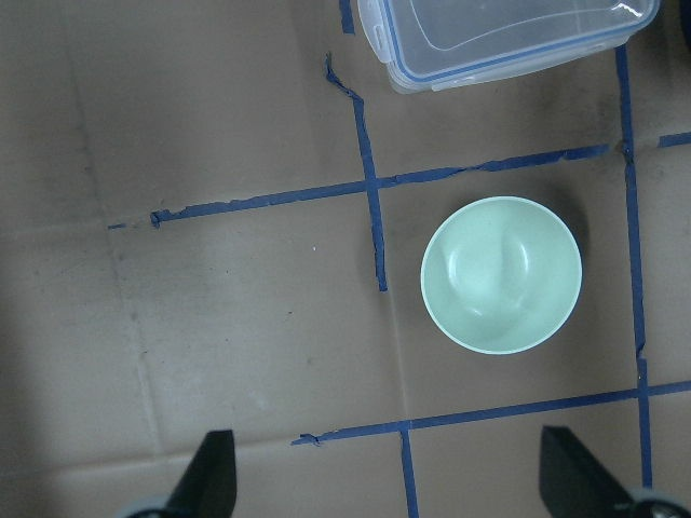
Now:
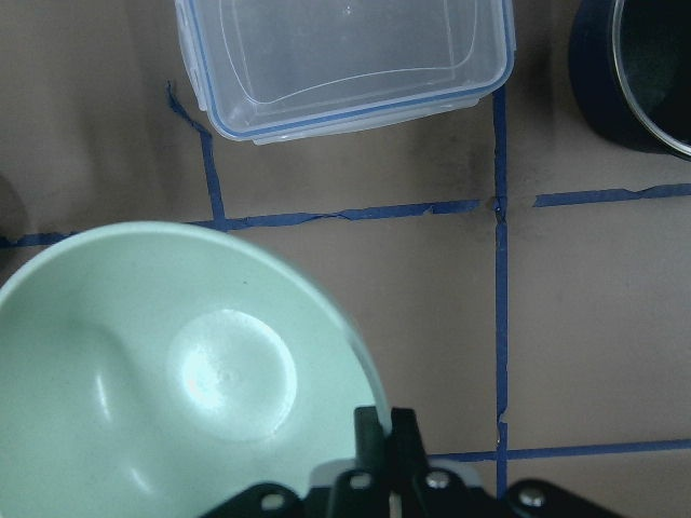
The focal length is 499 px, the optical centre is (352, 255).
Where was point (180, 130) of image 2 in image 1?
[335, 98]
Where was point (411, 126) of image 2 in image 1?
[544, 81]
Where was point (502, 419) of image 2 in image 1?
[642, 355]
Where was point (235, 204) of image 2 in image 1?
[385, 164]
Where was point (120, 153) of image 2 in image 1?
[279, 123]
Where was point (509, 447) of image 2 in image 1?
[649, 383]
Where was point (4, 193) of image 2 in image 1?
[170, 168]
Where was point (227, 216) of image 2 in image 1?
[377, 175]
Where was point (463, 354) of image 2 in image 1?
[602, 293]
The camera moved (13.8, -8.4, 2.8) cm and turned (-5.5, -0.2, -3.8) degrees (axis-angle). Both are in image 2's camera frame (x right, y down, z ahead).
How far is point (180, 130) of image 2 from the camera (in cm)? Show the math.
In image 1: (335, 98)
Lens distortion: small
With the camera's turn undone = (335, 98) rotated by (5.5, 0.2, 3.8) degrees = (349, 43)
Disparity in x = 349 − 180 = 169 px
Pixels from centre = 349 − 352 = -3 px
Depth = (focal length × move right − pixels from centre × move ahead) ÷ disparity = (499 × 13.8 − (-3) × 2.8) ÷ 169 = (6886.2 − (-8.4)) ÷ 169 = 6894.6 ÷ 169 = 40.8 cm
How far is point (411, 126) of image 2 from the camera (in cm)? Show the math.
In image 1: (544, 81)
Lens distortion: small
With the camera's turn undone = (544, 81) rotated by (5.5, 0.2, 3.8) degrees = (567, 39)
Disparity in x = 567 − 411 = 156 px
Pixels from centre = 567 − 352 = 215 px
Depth = (focal length × move right − pixels from centre × move ahead) ÷ disparity = (499 × 13.8 − 215 × 2.8) ÷ 156 = (6886.2 − 602) ÷ 156 = 6284.2 ÷ 156 = 40.3 cm
